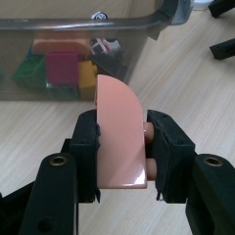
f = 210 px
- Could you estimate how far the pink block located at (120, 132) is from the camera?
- 9.5 centimetres
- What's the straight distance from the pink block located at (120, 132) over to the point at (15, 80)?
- 15.6 centimetres
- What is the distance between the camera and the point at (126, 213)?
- 20.9 centimetres
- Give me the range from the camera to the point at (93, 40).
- 15.7 centimetres
